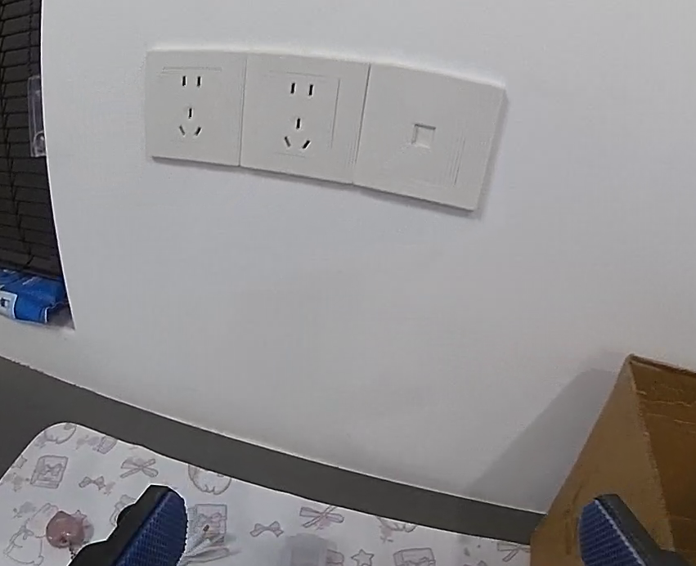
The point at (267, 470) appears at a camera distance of 47.1 cm.
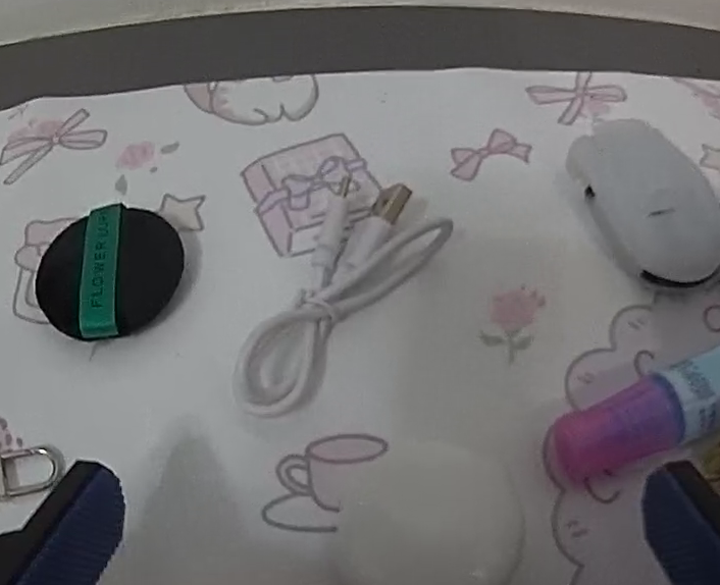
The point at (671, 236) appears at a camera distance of 16.5 cm.
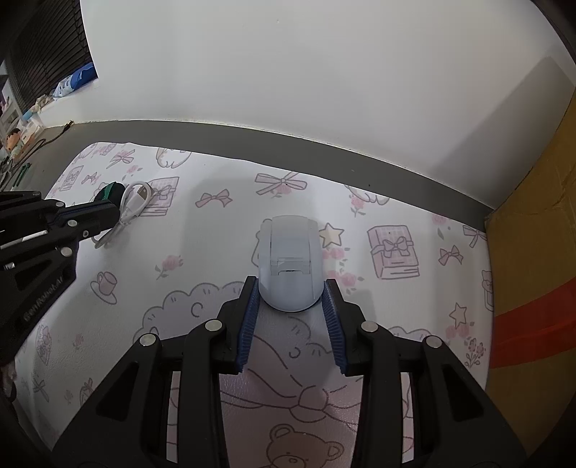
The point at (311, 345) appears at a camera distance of 11.2 cm.
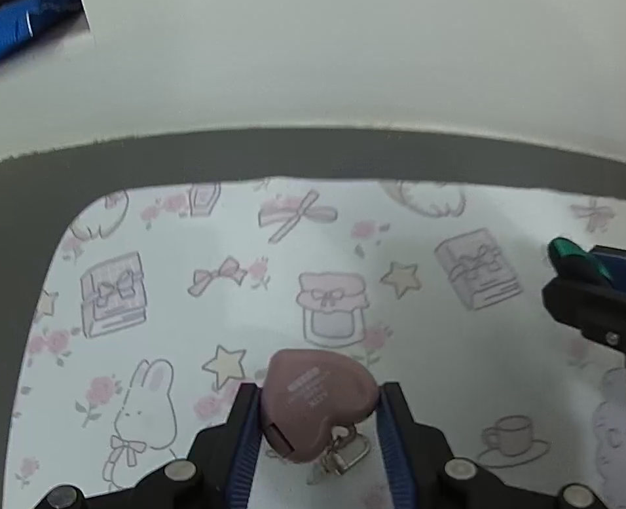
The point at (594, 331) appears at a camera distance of 10.8 cm.
